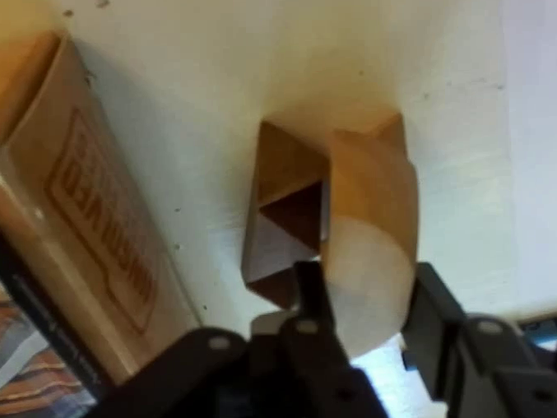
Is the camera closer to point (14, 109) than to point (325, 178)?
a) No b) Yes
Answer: b) Yes
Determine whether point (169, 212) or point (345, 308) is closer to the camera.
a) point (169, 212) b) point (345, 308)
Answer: b) point (345, 308)
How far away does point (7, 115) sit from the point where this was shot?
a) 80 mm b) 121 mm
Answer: b) 121 mm
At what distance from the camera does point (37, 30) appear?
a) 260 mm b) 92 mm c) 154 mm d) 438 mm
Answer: c) 154 mm
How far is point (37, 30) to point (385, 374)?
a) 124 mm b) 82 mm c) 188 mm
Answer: c) 188 mm
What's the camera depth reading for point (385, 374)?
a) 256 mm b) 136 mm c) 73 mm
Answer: a) 256 mm
